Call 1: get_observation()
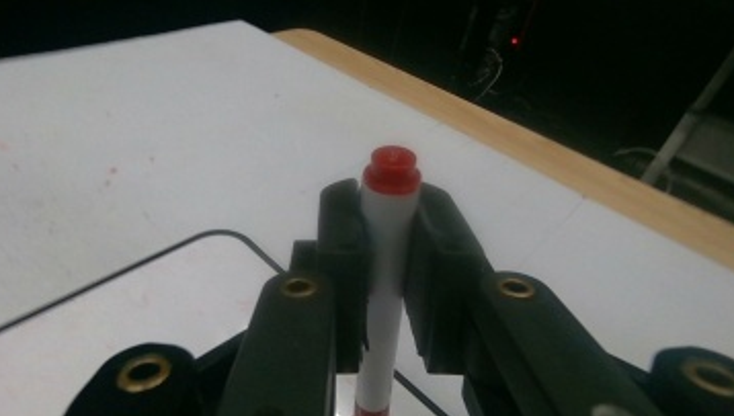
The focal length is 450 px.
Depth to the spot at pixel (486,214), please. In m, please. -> 0.279 metres
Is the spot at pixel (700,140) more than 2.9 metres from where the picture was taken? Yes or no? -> no
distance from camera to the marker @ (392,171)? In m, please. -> 0.088 metres
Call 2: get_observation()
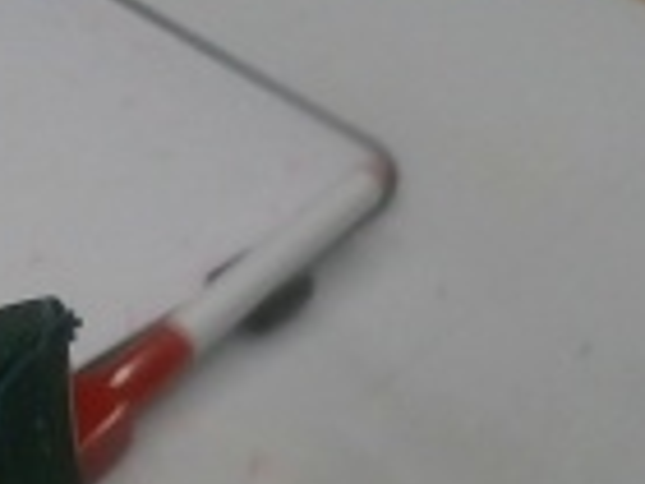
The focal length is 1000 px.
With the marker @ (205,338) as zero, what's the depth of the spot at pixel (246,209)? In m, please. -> 0.040 metres
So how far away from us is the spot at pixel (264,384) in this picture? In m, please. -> 0.205 metres
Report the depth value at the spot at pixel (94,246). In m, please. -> 0.222 metres
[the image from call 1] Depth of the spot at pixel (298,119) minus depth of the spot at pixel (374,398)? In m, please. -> 0.213 metres
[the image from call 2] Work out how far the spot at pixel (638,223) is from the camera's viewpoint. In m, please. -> 0.287 metres
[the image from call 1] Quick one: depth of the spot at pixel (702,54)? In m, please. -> 1.266 metres
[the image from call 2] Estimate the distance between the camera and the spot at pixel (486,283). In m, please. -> 0.249 metres
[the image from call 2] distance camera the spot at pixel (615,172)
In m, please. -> 0.309 metres
